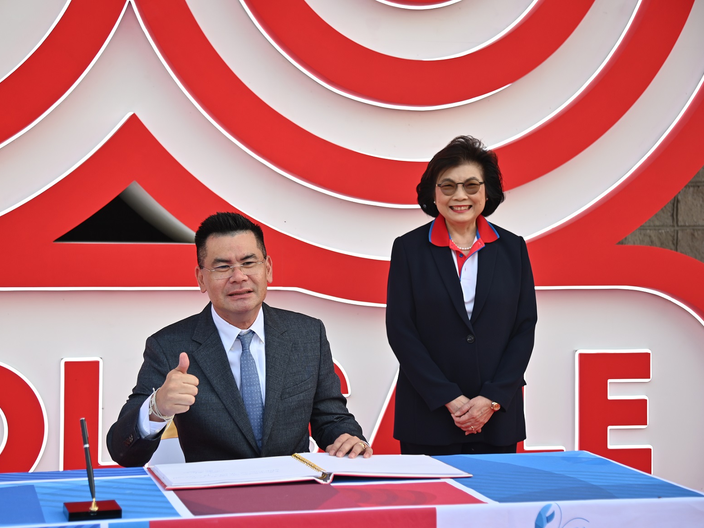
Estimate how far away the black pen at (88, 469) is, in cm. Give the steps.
Edges: (83, 418), (94, 511)
Actual size across the line of sight: about 17.7 cm
Size in pixels = sqrt((94 - 83)^2 + (511 - 418)^2) = 94 px
Focal length: about 1390 px
Depth = focal length * actual size / size in pixels = 1390 * 17.7 / 94 = 261.7 cm
